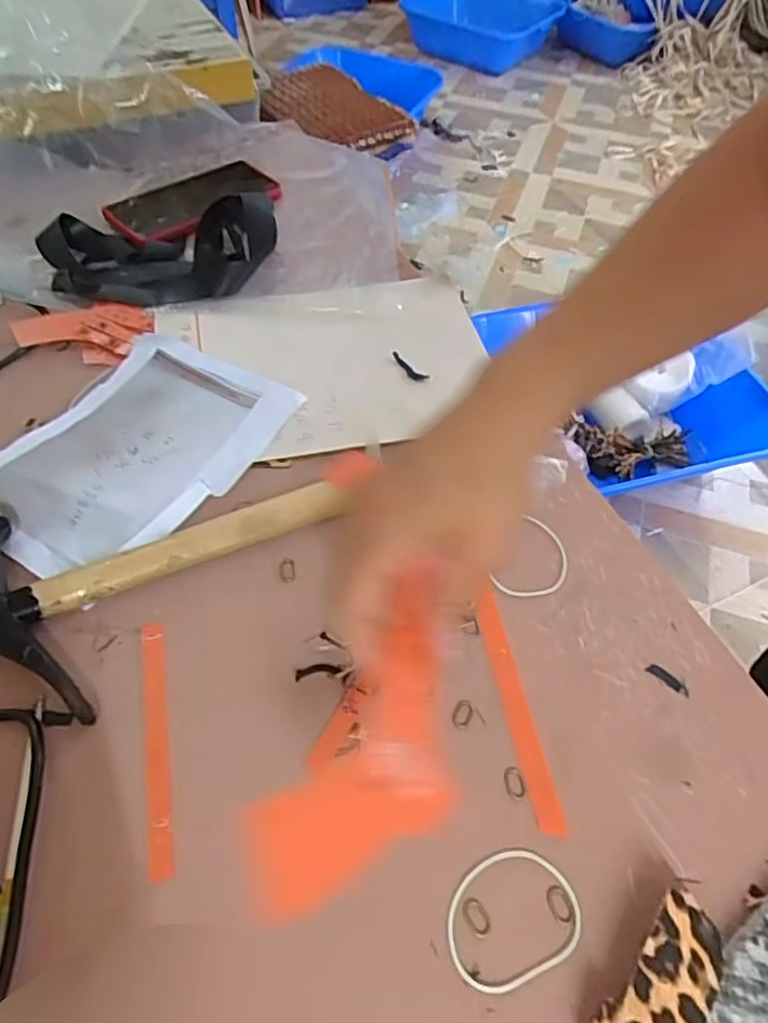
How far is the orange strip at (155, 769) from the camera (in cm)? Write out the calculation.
Endpoints: (153, 624), (161, 882)
Real size ≈ 13.7 cm
Apparent size = √((161 - 153)² + (882 - 624)²) = 258 px
Focal length ≈ 620 px
Distance from the camera = focal length × real size / apparent size = 620 × 13.7 / 258 = 32.9 cm
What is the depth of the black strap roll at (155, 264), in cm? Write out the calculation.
Endpoints: (39, 253), (277, 227)
Real size ≈ 21.4 cm
Apparent size = √((277 - 39)² + (253 - 227)²) = 239 px
Distance from the camera = focal length × real size / apparent size = 620 × 21.4 / 239 = 55.5 cm
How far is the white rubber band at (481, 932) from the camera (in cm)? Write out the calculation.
Endpoints: (506, 849), (506, 994)
Real size ≈ 6.8 cm
Apparent size = 994 - 849 = 145 px
Distance from the camera = focal length × real size / apparent size = 620 × 6.8 / 145 = 29.1 cm
